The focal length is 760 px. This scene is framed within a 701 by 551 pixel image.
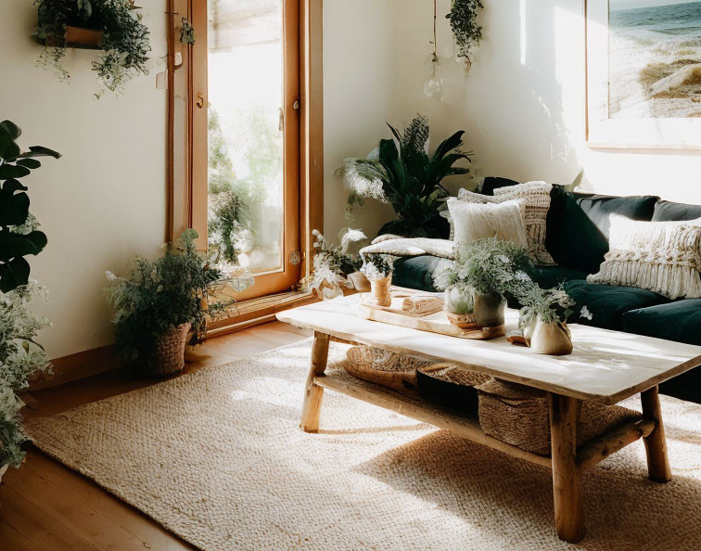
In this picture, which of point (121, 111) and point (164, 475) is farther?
point (121, 111)

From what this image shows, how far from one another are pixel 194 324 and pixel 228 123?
1.25m

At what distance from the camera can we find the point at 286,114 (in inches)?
189

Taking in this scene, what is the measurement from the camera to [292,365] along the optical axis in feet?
13.0

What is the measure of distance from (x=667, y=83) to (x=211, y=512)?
332 centimetres

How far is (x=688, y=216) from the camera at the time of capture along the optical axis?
3.77 m

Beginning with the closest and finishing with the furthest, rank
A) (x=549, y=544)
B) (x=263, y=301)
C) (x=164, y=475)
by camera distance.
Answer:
(x=549, y=544) < (x=164, y=475) < (x=263, y=301)

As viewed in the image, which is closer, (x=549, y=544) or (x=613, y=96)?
(x=549, y=544)

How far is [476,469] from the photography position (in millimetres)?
2744

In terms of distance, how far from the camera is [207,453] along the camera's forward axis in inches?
115

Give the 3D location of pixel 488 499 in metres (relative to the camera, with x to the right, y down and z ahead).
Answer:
(0.45, 0.74, 2.53)

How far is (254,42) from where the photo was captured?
4541 mm

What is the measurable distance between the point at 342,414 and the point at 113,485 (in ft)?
3.31

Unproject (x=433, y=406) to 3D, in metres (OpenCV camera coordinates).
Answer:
(0.29, 0.45, 2.65)

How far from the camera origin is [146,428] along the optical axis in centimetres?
316

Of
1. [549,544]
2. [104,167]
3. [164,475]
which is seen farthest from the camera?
[104,167]

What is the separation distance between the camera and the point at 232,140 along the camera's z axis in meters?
4.45

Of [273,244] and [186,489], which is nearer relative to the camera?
[186,489]

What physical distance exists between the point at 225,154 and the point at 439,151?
1.39 meters

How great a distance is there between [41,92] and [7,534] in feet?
6.55

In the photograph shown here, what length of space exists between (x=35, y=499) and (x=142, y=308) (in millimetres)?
1228

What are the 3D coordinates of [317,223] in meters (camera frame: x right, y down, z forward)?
(-0.21, -0.34, 5.00)

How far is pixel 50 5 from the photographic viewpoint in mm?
3337
